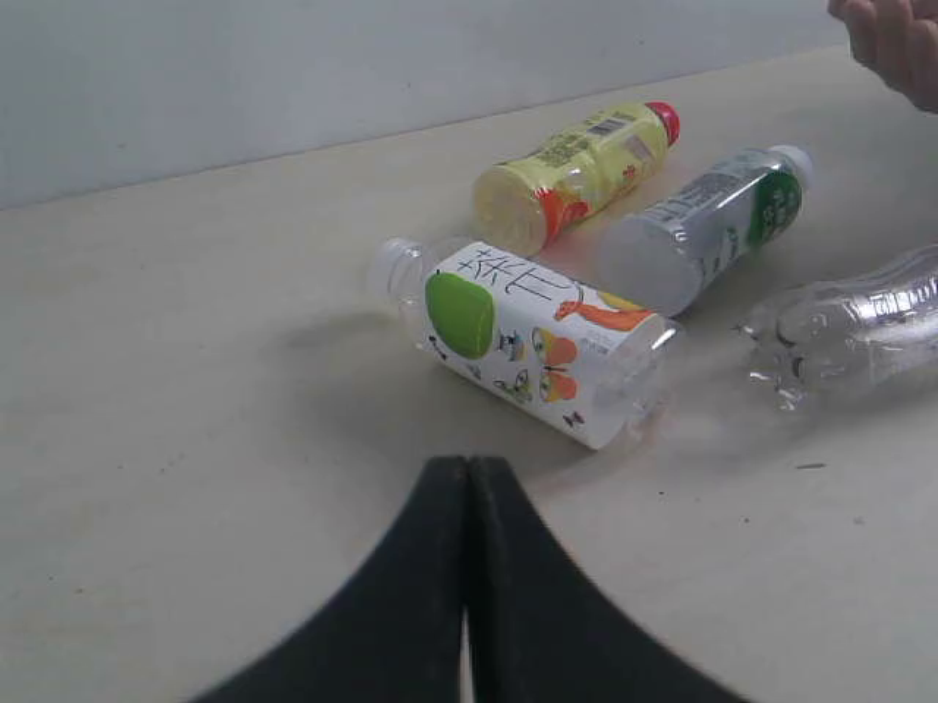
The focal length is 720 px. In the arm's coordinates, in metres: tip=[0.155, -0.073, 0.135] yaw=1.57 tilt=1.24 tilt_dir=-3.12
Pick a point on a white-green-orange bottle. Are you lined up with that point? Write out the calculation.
White-green-orange bottle: pixel (528, 341)
Where the gripper would land if it went straight down: below the image
Gap right in the image ≈ 0.020 m
Gap up in the image ≈ 0.179 m
Image right, in the arm's axes = (cos(yaw), sin(yaw)) = (cos(1.57), sin(1.57)) = (0.001, 1.000)
Image up, in the arm's axes = (-sin(yaw), cos(yaw)) = (-1.000, 0.001)
Move = gap right · image right + gap up · image up = 0.020 · (0.001, 1.000) + 0.179 · (-1.000, 0.001) = (-0.179, 0.020) m
Goal = tip + move = (0.155, -0.073) + (-0.179, 0.020) = (-0.024, -0.053) m
Length of the move = √((-0.179)² + 0.020²) = 0.180 m
Lined up (within 0.02 m)? 0.180 ≥ 0.02, so no
